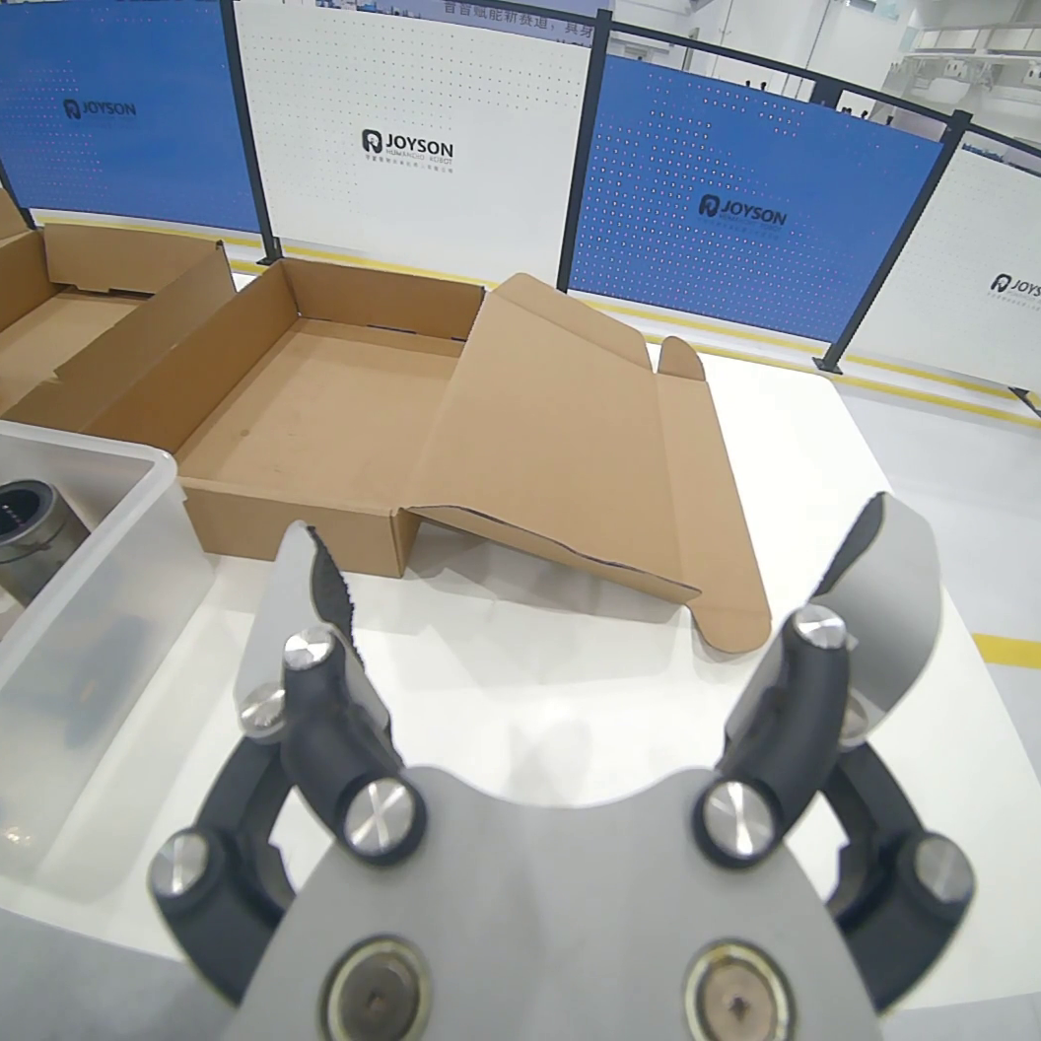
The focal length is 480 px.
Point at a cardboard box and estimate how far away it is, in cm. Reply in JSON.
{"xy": [335, 399], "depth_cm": 42.7}
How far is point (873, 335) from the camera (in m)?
2.327
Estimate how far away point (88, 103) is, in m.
1.866
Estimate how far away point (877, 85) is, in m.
2.176
